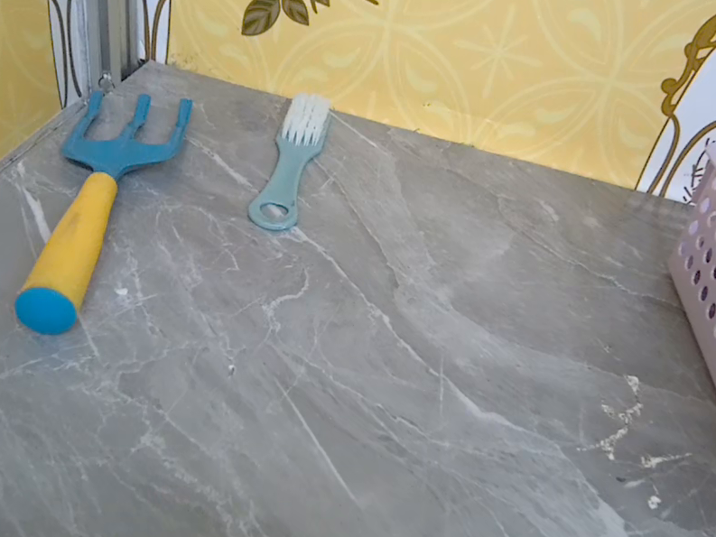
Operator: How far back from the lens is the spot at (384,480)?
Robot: approx. 25.0 cm
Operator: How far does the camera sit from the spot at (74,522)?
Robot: approx. 21.4 cm
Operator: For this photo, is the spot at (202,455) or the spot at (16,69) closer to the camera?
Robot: the spot at (202,455)
